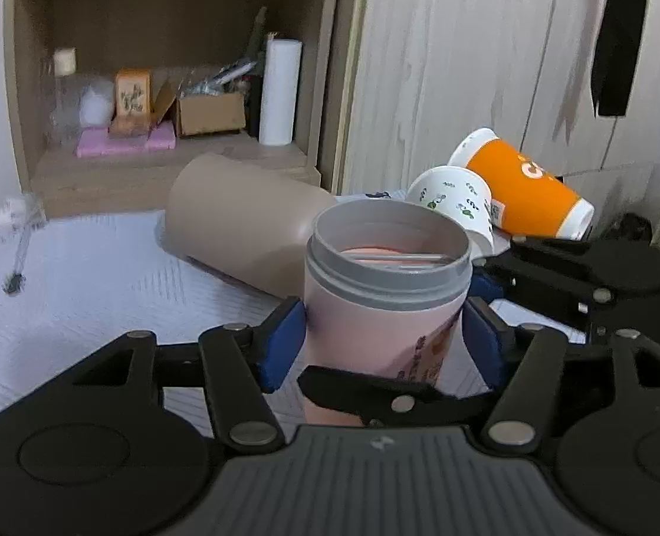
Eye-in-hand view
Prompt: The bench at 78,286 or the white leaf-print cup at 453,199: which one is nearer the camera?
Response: bench

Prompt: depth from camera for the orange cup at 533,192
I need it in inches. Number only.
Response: 14.1

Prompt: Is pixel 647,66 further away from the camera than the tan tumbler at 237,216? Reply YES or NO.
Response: YES.

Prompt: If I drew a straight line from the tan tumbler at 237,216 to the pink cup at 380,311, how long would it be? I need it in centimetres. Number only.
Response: 16.4

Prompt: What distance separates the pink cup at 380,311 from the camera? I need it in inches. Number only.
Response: 5.0

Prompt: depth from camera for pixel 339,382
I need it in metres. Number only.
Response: 0.130

